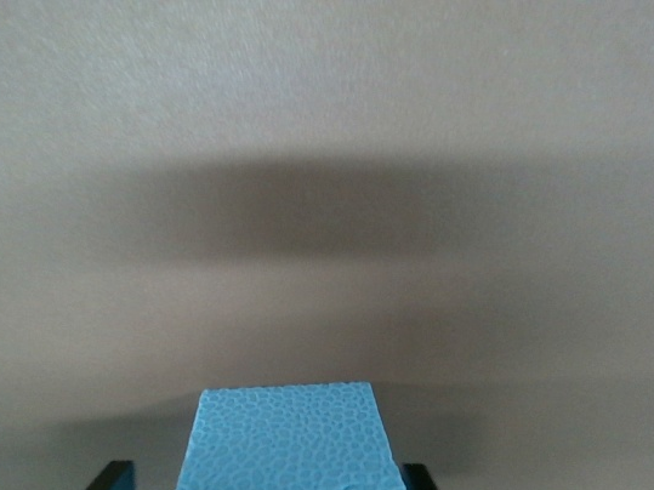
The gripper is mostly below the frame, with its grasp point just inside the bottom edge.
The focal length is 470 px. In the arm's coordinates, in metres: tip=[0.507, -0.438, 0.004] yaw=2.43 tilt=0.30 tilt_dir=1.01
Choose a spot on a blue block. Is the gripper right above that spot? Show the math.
Blue block: at (288, 472)
Spot straight below the gripper: (269, 449)
Offset right in the picture ≈ 0.007 m
Offset up in the picture ≈ 0.024 m (as if seen from straight overhead; perspective puts the point's pixel below the landing spot)
Picture right, in the arm's axes = (cos(yaw), sin(yaw)) = (cos(2.43), sin(2.43)) = (-0.757, 0.653)
Picture up, in the arm's axes = (-sin(yaw), cos(yaw)) = (-0.653, -0.757)
Move = offset right × picture right + offset up × picture up = 0.007 × (-0.757, 0.653) + 0.024 × (-0.653, -0.757) = (-0.021, -0.014) m
New position = tip + move = (0.507, -0.438) + (-0.021, -0.014) = (0.486, -0.452) m
Length of the move = √((-0.021)² + (-0.014)²) = 0.025 m
Lined up (within 0.02 m)? 0.025 ≥ 0.02, so no
